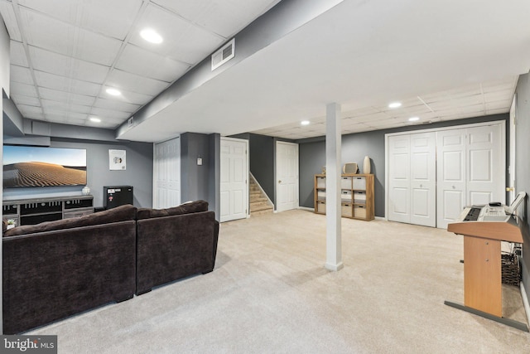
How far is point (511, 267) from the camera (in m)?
2.549
